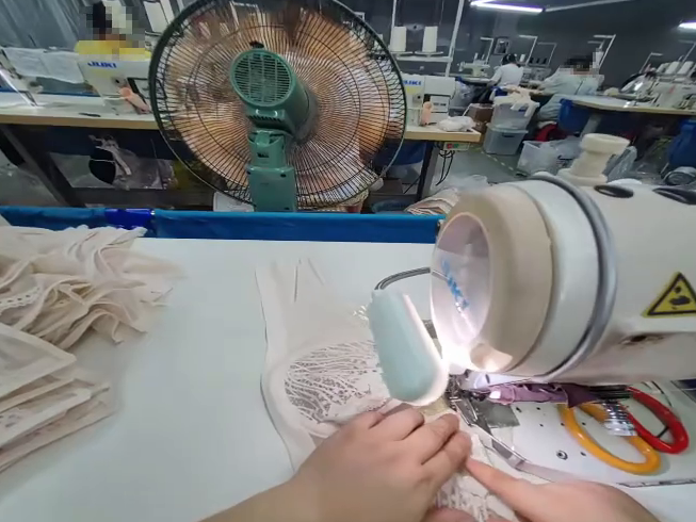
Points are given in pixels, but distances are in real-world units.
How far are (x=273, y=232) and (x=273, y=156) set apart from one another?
6.82 inches

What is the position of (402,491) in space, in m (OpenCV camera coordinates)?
(0.030, 0.171, 0.165)

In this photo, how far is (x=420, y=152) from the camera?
1.877 meters

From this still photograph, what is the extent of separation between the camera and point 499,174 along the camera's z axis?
11.675 ft

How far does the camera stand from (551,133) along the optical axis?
159.39 inches

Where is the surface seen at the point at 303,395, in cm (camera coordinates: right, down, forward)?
(-3.6, 14.8, 26.3)

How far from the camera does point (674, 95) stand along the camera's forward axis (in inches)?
110.09

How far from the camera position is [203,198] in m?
2.137

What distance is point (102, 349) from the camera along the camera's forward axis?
321 mm

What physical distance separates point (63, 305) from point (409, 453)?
1.061 feet

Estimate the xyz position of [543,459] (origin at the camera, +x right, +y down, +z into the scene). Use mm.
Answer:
(153, 206, 226)

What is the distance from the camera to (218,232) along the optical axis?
0.656 meters

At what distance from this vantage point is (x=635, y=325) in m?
0.101

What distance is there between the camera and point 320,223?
66.8cm

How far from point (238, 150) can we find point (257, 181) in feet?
0.371
